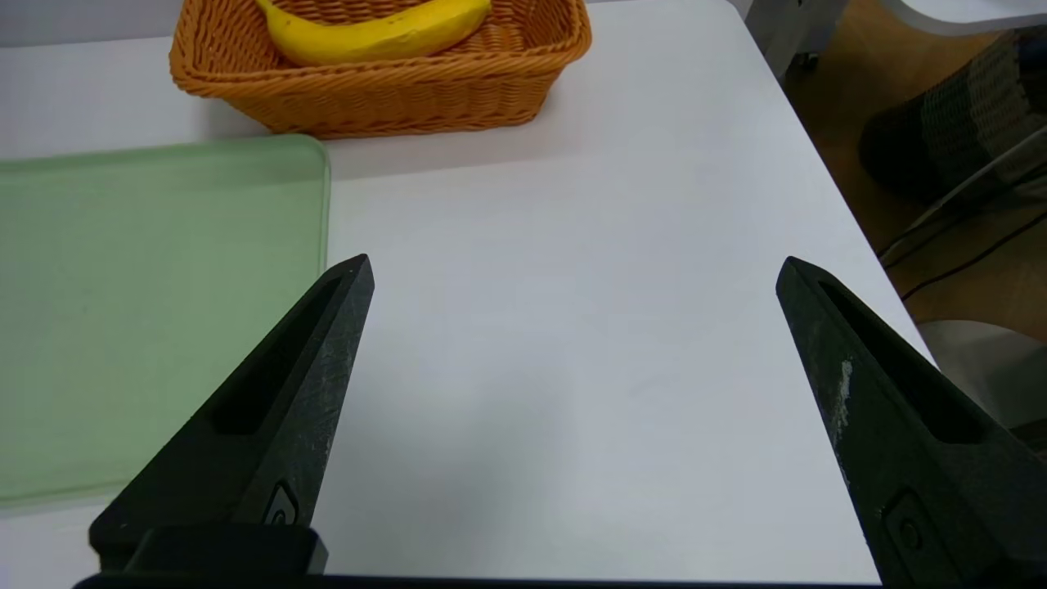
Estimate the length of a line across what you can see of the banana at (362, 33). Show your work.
Physical span ≈ 16.8 cm
Opposite edges: (269, 33), (471, 33)
Span in pixels = 471 - 269 = 202 px
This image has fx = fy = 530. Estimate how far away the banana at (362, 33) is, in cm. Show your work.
Depth = focal length · physical span / span in pixels = 530 · 16.8 / 202 = 44.1 cm
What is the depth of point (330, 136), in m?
0.43
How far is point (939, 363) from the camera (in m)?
1.16
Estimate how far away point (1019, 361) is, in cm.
114.6
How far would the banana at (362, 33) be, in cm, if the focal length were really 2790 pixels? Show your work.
Depth = focal length · physical span / span in pixels = 2790 · 16.8 / 202 = 232.0 cm
